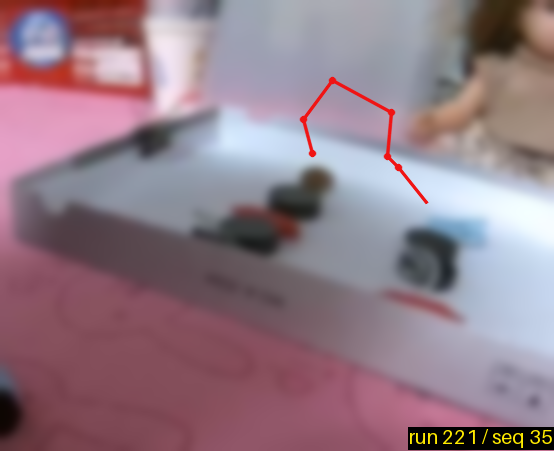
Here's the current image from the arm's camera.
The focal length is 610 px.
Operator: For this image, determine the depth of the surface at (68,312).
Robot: The depth is 258 mm.
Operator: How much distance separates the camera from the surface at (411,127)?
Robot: About 504 mm from the camera.
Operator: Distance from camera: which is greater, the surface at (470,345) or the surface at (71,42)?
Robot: The surface at (71,42) is farther.
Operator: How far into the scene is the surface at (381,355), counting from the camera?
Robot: Somewhere near 236 mm.
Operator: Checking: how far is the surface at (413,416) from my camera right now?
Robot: Around 220 mm.
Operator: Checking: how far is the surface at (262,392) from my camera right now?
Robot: That's 223 mm.
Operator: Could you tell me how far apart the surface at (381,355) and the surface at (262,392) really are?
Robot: I'd say 51 mm.
